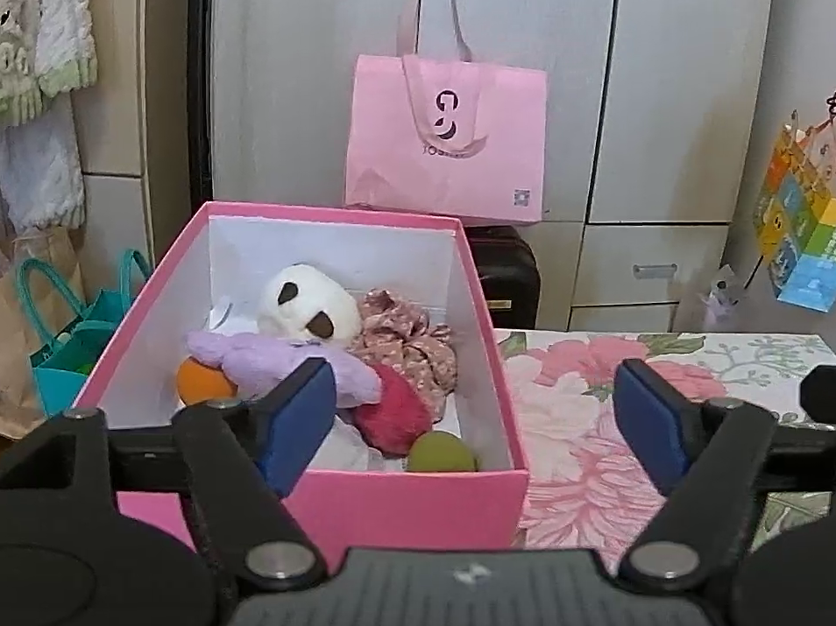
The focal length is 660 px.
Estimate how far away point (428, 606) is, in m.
0.05
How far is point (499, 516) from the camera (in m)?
0.26
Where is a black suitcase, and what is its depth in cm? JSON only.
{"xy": [506, 260], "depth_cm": 104.0}
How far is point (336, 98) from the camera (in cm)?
109.3
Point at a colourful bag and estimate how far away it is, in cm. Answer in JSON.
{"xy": [812, 236], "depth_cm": 88.0}
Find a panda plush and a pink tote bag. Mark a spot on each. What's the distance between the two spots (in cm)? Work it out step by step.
Panda plush: at (301, 304), depth: about 45.0 cm
Pink tote bag: at (442, 137), depth: about 103.2 cm
Offset in the image plane: about 20.4 cm
Depth offset = 103.2 - 45.0 = 58.2 cm
Straight-line distance = sqrt(offset in the image plane^2 + depth offset^2) = sqrt(20.4^2 + 58.2^2) = 61.7 cm
